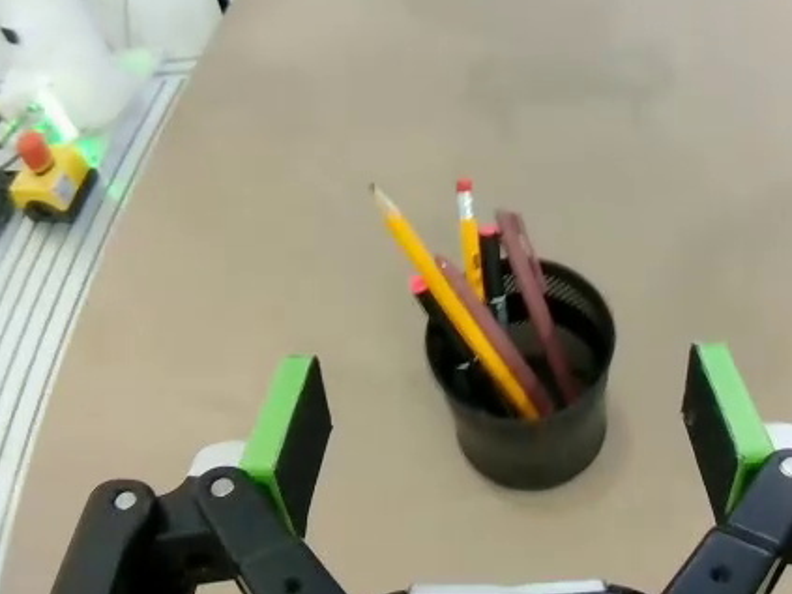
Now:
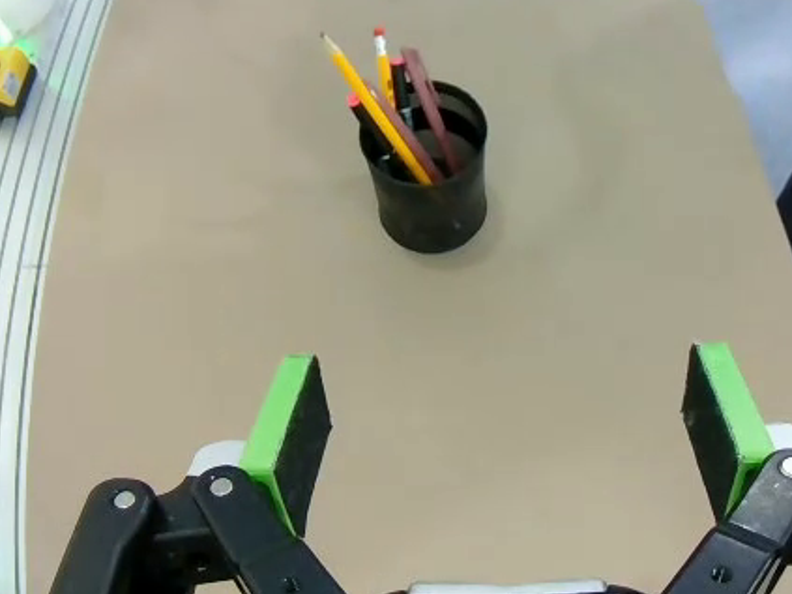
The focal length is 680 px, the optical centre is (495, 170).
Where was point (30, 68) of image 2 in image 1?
[91, 172]
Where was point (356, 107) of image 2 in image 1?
[422, 294]
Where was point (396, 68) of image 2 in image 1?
[486, 239]
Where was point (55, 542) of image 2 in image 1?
out of view
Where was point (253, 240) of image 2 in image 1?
hidden
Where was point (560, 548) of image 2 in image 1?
out of view
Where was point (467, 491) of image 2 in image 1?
out of view
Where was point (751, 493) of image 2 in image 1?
on the gripper
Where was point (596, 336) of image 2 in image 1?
out of view
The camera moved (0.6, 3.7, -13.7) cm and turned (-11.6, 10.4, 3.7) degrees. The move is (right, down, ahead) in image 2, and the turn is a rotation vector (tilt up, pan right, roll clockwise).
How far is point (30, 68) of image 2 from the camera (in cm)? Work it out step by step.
In image 1: (91, 172)
Lens distortion: too large to triangulate
Depth ≈ 74.2 cm
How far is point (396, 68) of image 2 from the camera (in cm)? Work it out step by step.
In image 1: (486, 239)
Lens distortion: small
With the camera's turn undone = (486, 239) rotated by (11.6, -10.4, -3.7) degrees = (361, 105)
Shift in y = 105 - 68 = 37 px
Pixels from centre = 105 - 170 = -65 px
Depth = (focal length * move down - pixels from centre * move ahead) / shift = (680 * 3.7 - (-65) * (-13.7)) / 37 = (2516 - 890.5) / 37 = 1625.5 / 37 = 43.9 cm
